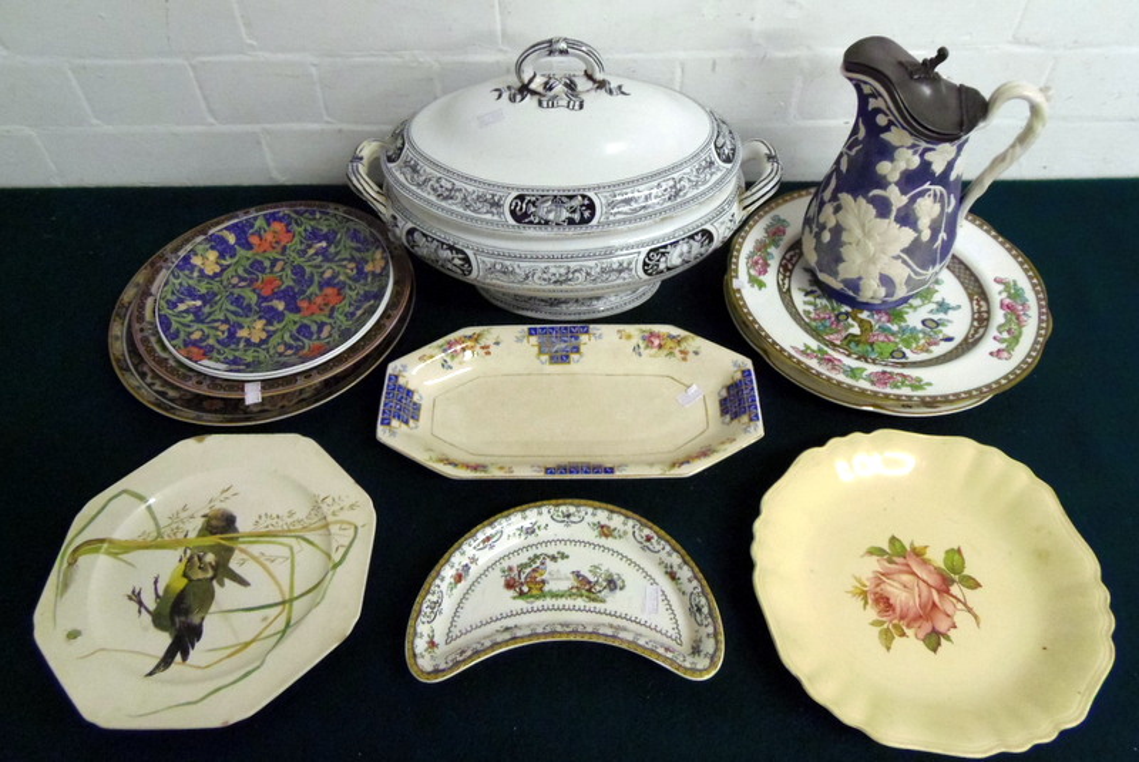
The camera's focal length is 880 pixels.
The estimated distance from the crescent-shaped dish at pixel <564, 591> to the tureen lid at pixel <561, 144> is 32.7 centimetres.
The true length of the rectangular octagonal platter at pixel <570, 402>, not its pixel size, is 30.7 centimetres.
